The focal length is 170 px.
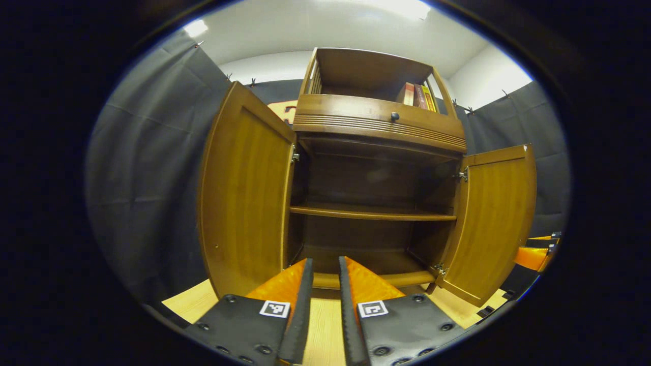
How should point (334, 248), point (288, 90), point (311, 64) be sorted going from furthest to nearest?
point (288, 90)
point (334, 248)
point (311, 64)

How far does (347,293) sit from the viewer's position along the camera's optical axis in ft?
0.256

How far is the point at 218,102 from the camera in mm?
812

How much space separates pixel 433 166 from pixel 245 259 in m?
0.751

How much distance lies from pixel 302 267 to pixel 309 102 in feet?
1.558

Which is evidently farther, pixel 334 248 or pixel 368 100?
pixel 334 248

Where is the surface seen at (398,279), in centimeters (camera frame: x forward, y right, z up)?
(44.3, 26.3, -37.9)

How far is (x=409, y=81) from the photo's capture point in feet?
2.101

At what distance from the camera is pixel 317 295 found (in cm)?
47.2

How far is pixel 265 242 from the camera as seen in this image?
30.3 cm

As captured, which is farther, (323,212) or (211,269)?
(323,212)

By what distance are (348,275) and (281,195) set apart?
0.306 m

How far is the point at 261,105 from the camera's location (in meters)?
0.221

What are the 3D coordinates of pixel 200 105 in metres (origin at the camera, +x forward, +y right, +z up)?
(0.649, -0.747, 0.544)

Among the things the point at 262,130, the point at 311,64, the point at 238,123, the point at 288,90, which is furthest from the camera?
the point at 288,90

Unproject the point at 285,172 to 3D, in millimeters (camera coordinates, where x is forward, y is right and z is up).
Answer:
(390, -96, 37)

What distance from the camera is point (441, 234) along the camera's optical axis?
461 millimetres

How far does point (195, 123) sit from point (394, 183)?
117.6 centimetres

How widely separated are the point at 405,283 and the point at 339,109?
0.657 m

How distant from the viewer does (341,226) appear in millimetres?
785

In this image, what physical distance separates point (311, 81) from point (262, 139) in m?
0.484

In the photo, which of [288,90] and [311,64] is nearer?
[311,64]

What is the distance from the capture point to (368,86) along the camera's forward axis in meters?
0.789
